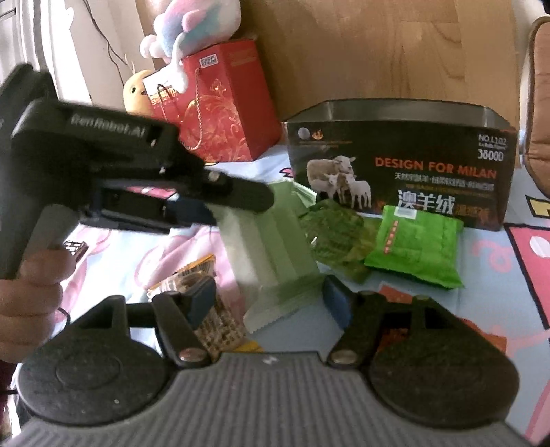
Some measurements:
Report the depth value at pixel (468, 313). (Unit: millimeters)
108 mm
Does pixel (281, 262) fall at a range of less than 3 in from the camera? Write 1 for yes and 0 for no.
0
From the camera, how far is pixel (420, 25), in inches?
8.5 in
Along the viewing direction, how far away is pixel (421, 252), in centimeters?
13.7 cm
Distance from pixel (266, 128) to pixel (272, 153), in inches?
2.1 in
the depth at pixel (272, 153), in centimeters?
39.6 cm
